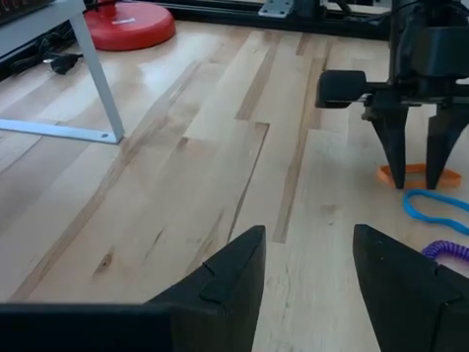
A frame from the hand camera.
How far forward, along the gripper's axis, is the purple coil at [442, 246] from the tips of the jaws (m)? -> Roughly 0.121 m.
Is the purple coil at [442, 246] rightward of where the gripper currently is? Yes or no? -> yes
